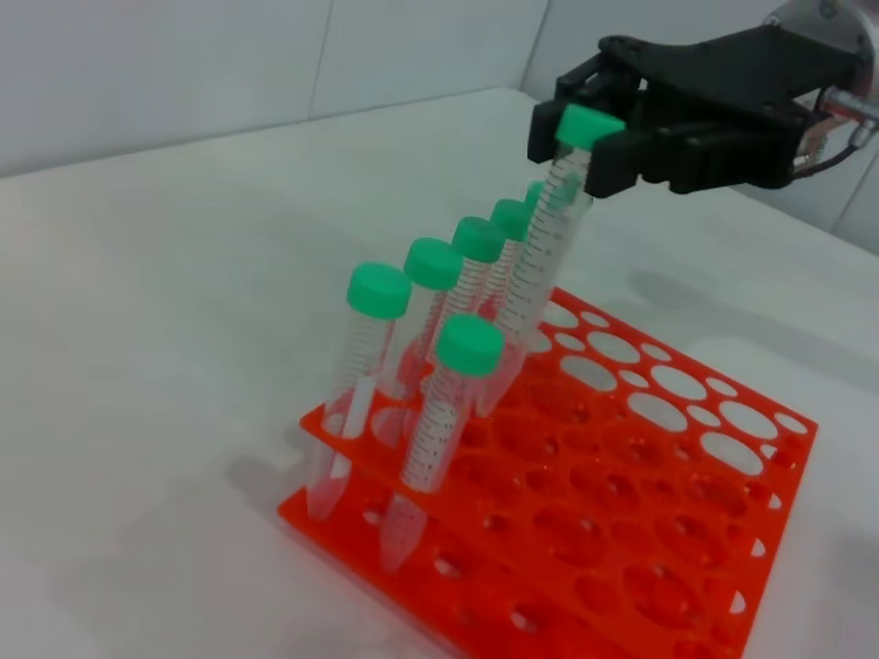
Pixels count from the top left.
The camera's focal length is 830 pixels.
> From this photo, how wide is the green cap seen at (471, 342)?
0.020 metres
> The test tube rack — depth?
0.312 metres
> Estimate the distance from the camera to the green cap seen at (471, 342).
0.262 metres
